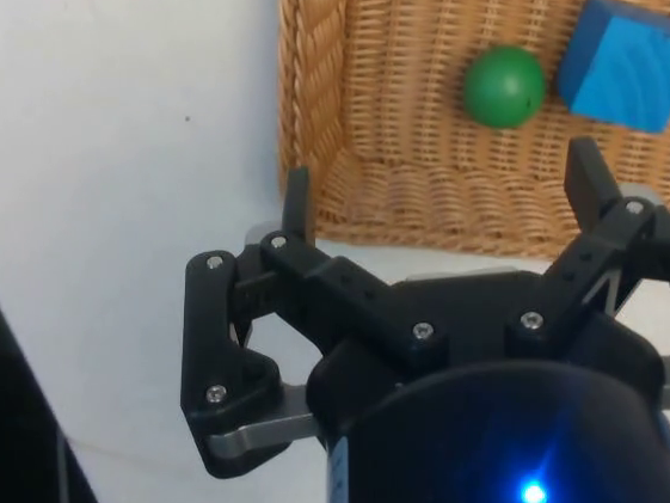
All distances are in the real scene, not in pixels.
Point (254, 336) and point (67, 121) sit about 0.20 meters from each other.
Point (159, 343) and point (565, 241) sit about 0.31 meters from each other.
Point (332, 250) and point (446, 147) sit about 0.11 meters from each other.
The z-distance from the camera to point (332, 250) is 0.50 meters.
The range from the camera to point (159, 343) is 0.56 meters.
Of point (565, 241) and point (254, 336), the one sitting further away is point (254, 336).
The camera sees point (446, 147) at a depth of 0.44 meters.
